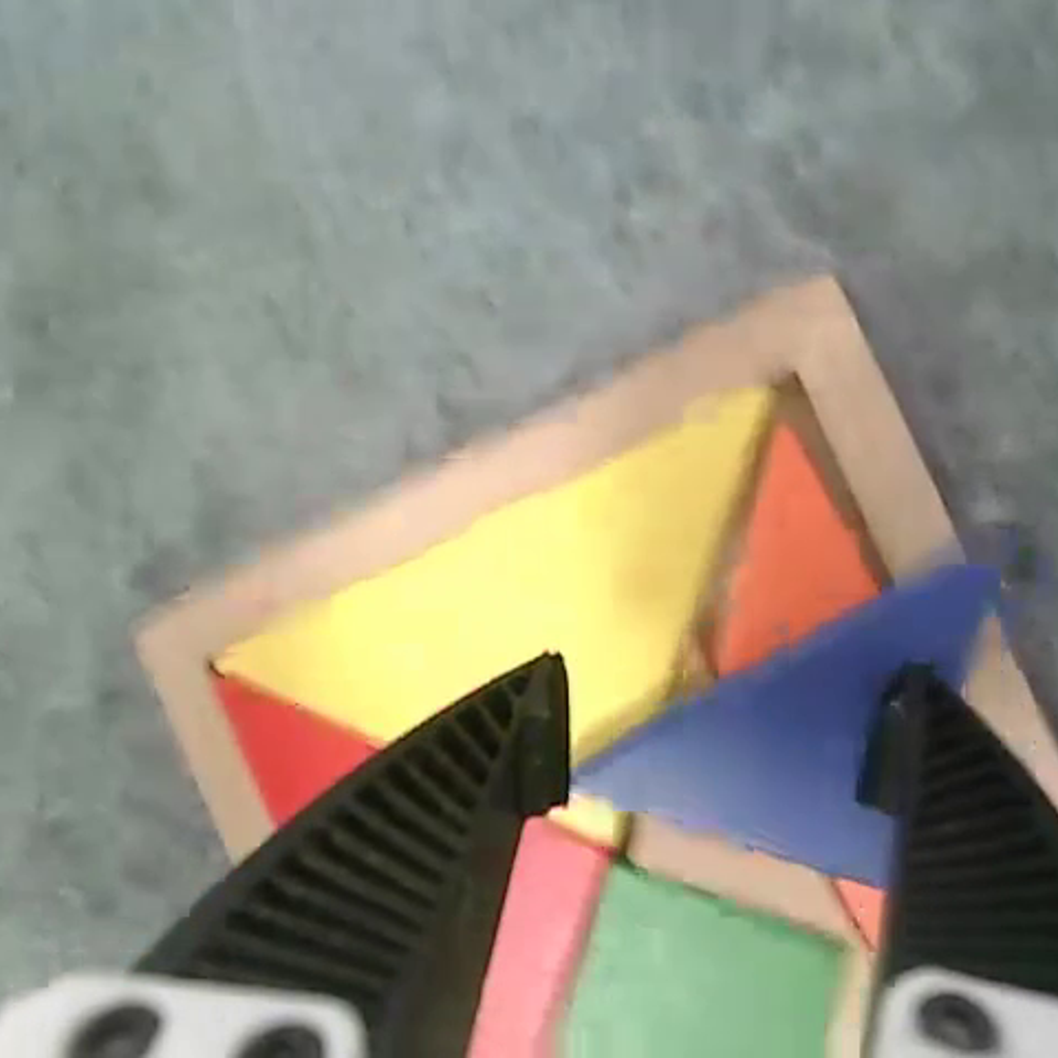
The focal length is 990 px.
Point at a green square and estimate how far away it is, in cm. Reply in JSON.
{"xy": [688, 975], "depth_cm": 14.2}
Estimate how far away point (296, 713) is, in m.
0.15
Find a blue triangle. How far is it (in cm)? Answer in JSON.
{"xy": [752, 761], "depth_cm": 13.3}
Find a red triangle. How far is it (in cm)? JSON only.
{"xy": [296, 750], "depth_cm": 15.5}
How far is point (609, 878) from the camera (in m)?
0.14
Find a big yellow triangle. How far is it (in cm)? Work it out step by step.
Position in the image: (591, 571)
Endpoints: (487, 516), (603, 744)
Size in pixels = √((603 − 487)² + (744 − 516)²) = 256 px
Real size ≈ 3.7 cm
Distance = focal length × real size / size in pixels = 990 × 3.7 / 256 = 14.3 cm
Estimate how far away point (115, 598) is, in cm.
17.1
